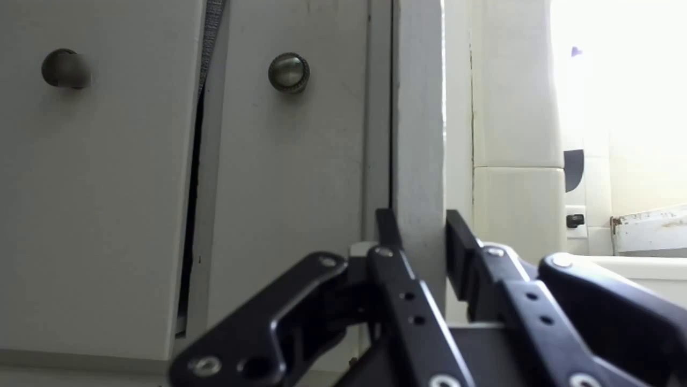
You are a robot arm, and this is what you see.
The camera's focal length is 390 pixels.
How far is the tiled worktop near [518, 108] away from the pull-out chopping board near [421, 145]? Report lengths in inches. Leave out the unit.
7.3

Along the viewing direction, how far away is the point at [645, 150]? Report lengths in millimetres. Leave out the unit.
1064

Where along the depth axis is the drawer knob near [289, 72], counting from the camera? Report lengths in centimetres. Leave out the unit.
21.9

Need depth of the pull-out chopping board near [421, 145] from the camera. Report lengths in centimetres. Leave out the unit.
16.7

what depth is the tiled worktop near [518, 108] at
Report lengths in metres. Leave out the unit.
0.313

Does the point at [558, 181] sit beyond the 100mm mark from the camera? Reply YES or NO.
YES

